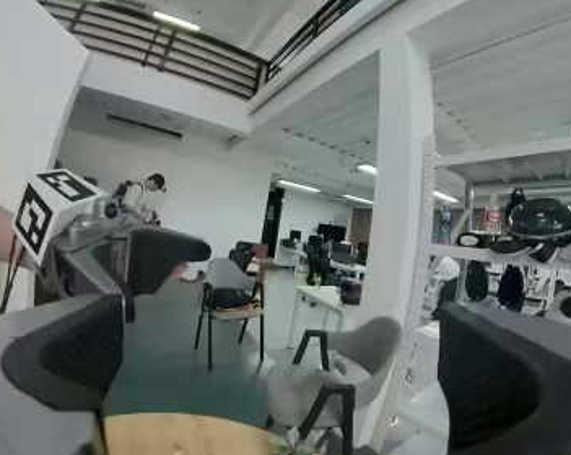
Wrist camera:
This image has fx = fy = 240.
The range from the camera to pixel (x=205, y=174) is 394.7 centimetres.
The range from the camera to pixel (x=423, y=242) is 112.9 centimetres.
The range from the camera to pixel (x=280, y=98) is 240.5 centimetres.
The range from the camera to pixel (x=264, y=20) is 352.3 centimetres.
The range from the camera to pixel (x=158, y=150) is 348.4 centimetres.
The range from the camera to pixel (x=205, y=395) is 145.1 centimetres.
